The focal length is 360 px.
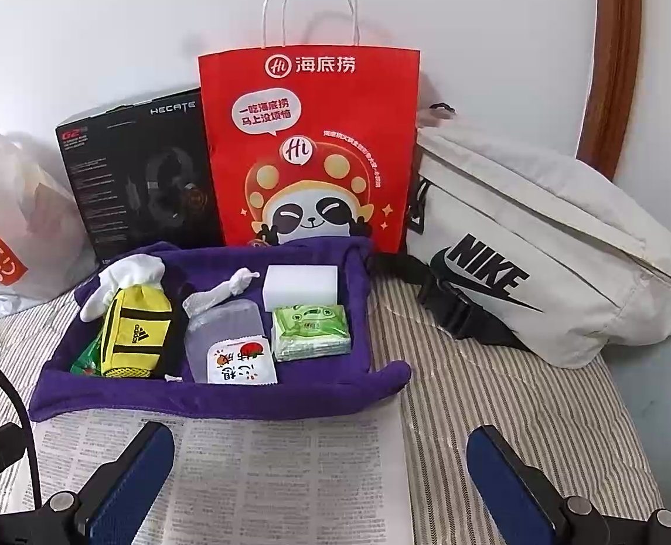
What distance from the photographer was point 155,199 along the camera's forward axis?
1.355 ft

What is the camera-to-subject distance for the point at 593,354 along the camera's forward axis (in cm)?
32.9

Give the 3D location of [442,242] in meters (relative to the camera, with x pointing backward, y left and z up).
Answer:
(-0.395, -0.120, 0.035)

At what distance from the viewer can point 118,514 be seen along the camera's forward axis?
0.197 feet

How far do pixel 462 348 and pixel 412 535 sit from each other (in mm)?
206

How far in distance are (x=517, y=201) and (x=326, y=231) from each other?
0.226m

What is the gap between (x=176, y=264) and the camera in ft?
1.434

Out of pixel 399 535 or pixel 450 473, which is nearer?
pixel 399 535

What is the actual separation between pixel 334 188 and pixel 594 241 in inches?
11.04

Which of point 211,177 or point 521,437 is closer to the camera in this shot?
point 521,437

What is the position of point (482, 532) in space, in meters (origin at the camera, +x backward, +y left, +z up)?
(-0.208, -0.118, -0.195)

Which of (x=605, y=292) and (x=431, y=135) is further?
(x=431, y=135)

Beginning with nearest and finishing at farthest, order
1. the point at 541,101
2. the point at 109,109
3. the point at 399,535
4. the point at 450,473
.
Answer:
1. the point at 399,535
2. the point at 450,473
3. the point at 109,109
4. the point at 541,101

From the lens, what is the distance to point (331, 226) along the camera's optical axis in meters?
0.436

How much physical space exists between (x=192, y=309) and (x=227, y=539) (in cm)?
24.0

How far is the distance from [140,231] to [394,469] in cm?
42.2

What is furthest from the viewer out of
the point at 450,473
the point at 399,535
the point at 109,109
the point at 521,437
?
the point at 109,109

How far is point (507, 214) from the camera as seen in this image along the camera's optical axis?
0.337 metres

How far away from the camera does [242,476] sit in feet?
0.813

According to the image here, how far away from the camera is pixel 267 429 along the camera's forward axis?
0.284 metres

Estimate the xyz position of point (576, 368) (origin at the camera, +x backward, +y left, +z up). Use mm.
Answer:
(-340, -281, -100)

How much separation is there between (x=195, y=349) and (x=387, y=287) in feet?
0.775

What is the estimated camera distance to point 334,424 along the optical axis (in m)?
0.290
